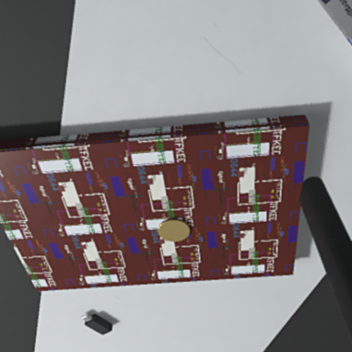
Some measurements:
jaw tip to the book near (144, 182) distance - 114 millimetres
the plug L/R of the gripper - Left
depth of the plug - 343 millimetres
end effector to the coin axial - 87 millimetres
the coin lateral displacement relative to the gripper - 5 millimetres right
